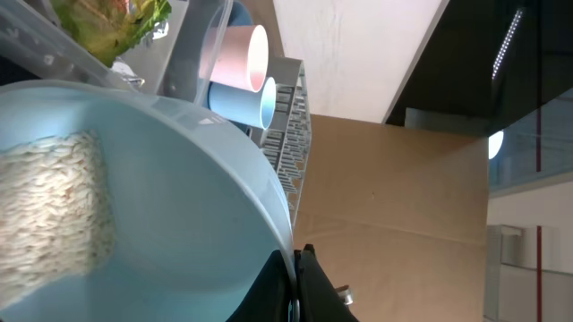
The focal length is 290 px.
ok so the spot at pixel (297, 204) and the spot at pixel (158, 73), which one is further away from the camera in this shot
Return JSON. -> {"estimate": "spot at pixel (297, 204)"}
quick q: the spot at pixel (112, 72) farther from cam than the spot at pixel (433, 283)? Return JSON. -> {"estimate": false}
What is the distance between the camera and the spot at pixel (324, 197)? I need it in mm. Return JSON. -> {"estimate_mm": 1150}
